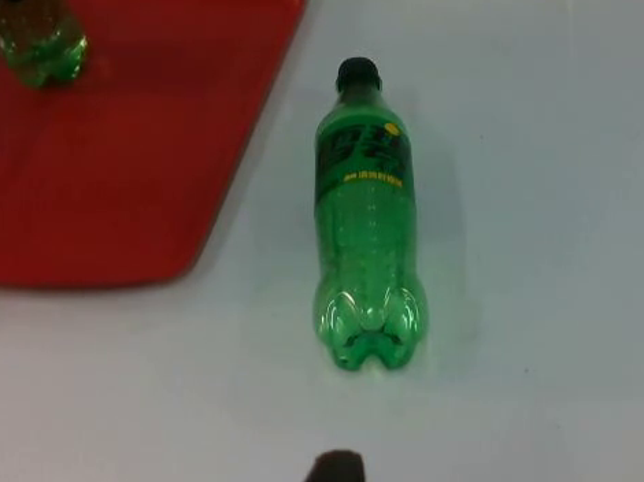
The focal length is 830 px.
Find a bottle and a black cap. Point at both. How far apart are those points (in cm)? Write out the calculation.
Bottle: at (370, 308), depth ≈ 43.7 cm
Black cap: at (358, 70), depth ≈ 57.2 cm
Gap in the image plane ≈ 15.9 cm
Depth gap = 57.2 - 43.7 = 13.5 cm
Total distance = √(gap in the image plane² + depth gap²) = √(15.9² + 13.5²) = 20.9 cm
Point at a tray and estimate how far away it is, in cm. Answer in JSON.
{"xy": [96, 178], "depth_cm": 56.5}
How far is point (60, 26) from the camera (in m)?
0.61
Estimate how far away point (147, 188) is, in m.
0.56
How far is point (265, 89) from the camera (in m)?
0.62
